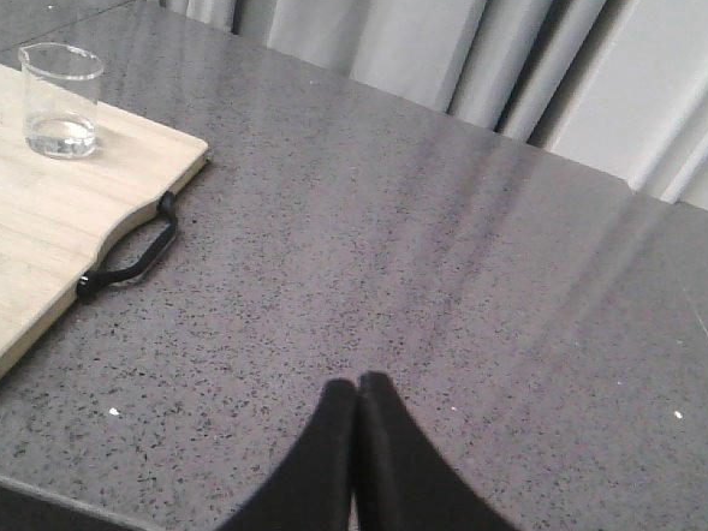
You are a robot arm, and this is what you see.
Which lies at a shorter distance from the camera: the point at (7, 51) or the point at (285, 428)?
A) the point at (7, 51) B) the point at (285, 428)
B
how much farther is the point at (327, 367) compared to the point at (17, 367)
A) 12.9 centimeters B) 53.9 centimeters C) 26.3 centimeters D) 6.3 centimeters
D
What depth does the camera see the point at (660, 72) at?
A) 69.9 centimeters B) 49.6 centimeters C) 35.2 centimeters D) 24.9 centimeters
A
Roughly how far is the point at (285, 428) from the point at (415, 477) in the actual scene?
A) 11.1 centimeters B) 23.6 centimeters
B
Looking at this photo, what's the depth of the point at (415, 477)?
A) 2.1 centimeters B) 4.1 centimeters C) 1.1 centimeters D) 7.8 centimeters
D
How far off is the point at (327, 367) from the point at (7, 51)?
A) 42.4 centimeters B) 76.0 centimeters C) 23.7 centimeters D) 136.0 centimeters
A
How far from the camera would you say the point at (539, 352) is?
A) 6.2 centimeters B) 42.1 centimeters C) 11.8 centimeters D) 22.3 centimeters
B
